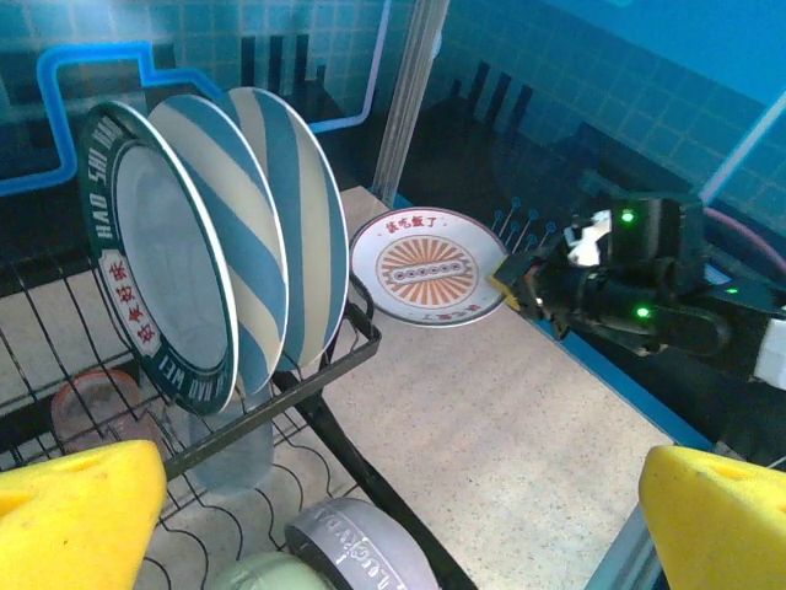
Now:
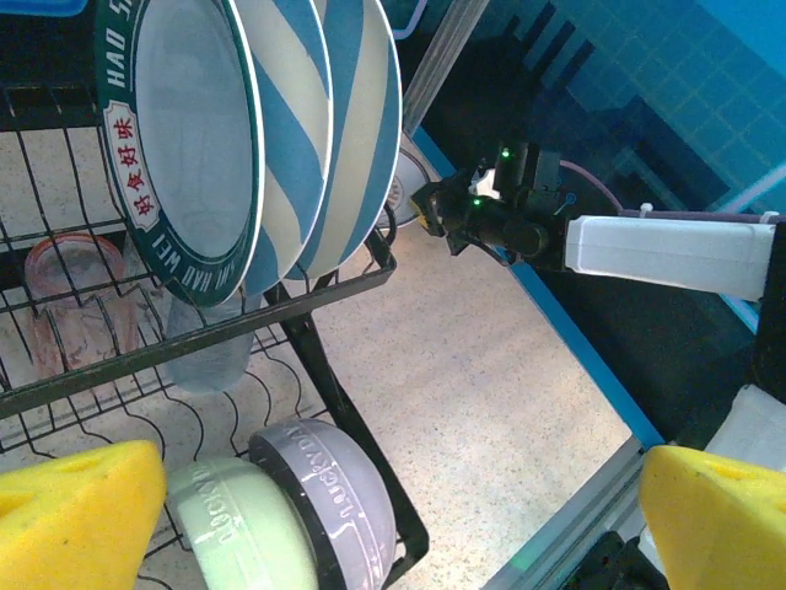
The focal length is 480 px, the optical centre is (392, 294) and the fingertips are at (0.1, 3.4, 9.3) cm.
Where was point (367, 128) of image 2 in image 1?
[319, 227]
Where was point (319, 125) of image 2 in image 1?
[272, 236]
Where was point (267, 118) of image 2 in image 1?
[232, 237]
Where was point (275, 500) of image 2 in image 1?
[314, 587]
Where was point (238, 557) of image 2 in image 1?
out of view
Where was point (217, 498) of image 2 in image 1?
out of view
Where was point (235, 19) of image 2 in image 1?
[177, 169]
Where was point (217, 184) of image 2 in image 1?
[207, 300]
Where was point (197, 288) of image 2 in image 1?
[202, 398]
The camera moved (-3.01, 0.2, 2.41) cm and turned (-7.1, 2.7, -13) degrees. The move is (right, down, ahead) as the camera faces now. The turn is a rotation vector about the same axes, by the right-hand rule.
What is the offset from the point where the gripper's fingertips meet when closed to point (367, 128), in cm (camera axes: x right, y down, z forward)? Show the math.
Match in image 1: (319, 227)
Lens distortion: small
With the camera's turn undone = (319, 227) rotated by (7.1, -2.7, 13) degrees = (318, 147)
Shift in x = 318 - 367 = -49 px
Pixels from centre = 318 - 392 = -74 px
Depth = (focal length × move right - pixels from centre × move ahead) / shift = (480 × (-3.01) - (-74) × 2.41) / (-49) = (-1444.8 - (-178.34)) / (-49) = -1266.46 / (-49) = 25.8 cm
Right of the camera = (x - centre x) × depth / focal length = (367 - 392) × 25.8 / 480 = -1.3 cm
Down from the camera = (y - centre y) × depth / focal length = (128 - 294) × 25.8 / 480 = -8.9 cm
Offset = (right, down, depth) - fingertips = (-1.3, -8.9, 25.8) - (0.1, 3.4, 9.3) = (-1.4, -12.3, 16.5) cm
If I closed now, would that point be between the fingertips? no
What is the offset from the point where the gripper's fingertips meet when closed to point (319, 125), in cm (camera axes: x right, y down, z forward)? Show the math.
Match in image 1: (272, 236)
Lens distortion: small
With the camera's turn undone = (272, 236) rotated by (7.1, -2.7, 13) degrees = (268, 144)
Shift in x = 268 - 319 = -51 px
Pixels from centre = 268 - 392 = -124 px
Depth = (focal length × move right - pixels from centre × move ahead) / shift = (480 × (-3.01) - (-124) × 2.41) / (-51) = (-1444.8 - (-298.84)) / (-51) = -1145.96 / (-51) = 22.5 cm
Right of the camera = (x - centre x) × depth / focal length = (319 - 392) × 22.5 / 480 = -3.4 cm
Down from the camera = (y - centre y) × depth / focal length = (125 - 294) × 22.5 / 480 = -7.9 cm
Offset = (right, down, depth) - fingertips = (-3.4, -7.9, 22.5) - (0.1, 3.4, 9.3) = (-3.5, -11.3, 13.2) cm
If I closed now, would that point be between the fingertips? no
